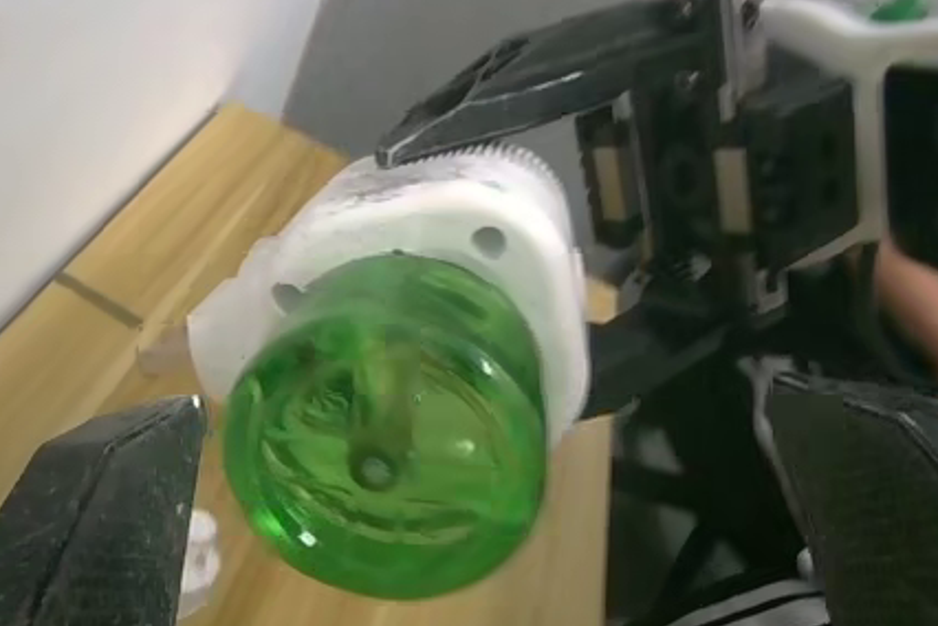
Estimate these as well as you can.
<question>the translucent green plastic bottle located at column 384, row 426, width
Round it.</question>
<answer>0.04 metres</answer>
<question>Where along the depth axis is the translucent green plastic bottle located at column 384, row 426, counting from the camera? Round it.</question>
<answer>0.12 metres</answer>
